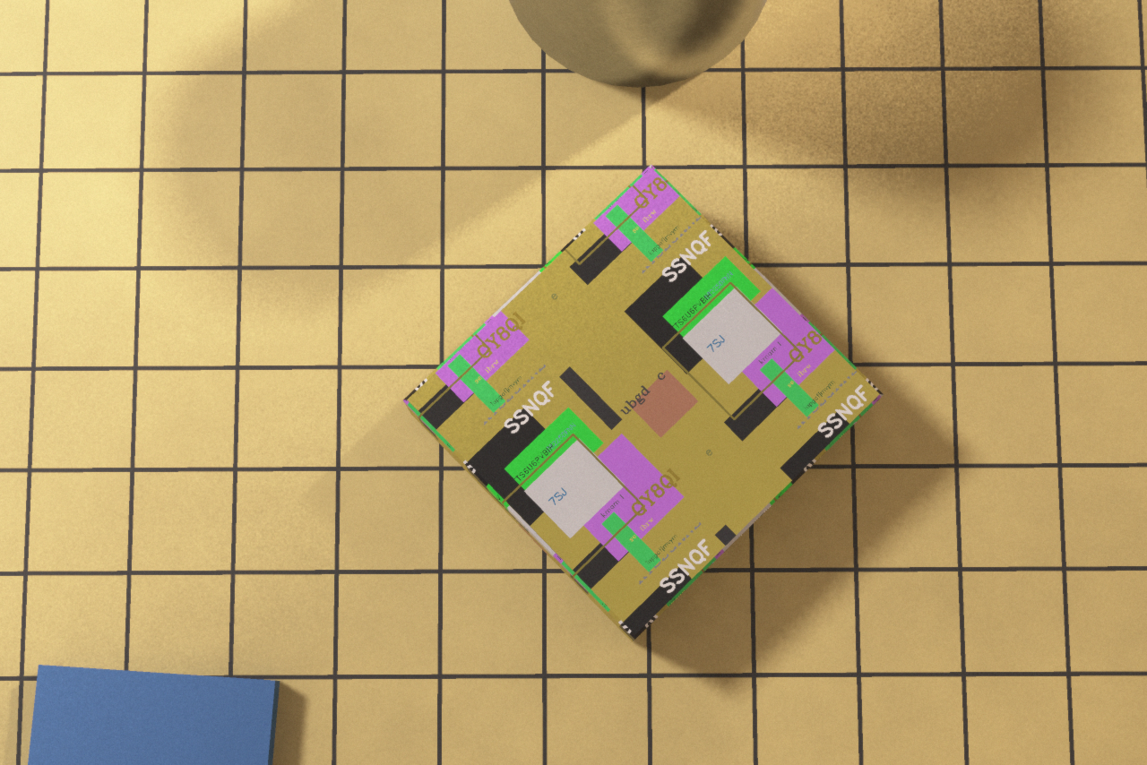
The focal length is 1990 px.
1. Give me the depth of the box near [642, 401]. In cm, please.
48.7 cm
2. Estimate, in the real 3D scene, the distance from the box near [642, 401] to the surface at [749, 38]. In cm, please.
10.9 cm
3. Estimate the distance from the camera to the surface at [677, 565]. In cm, please.
48.0 cm
4. Estimate the distance from the camera to the surface at [706, 284]. In cm, please.
49.1 cm
5. How long would a straight line from the surface at [1066, 307] to the surface at [677, 565] be? In cm, please.
12.7 cm
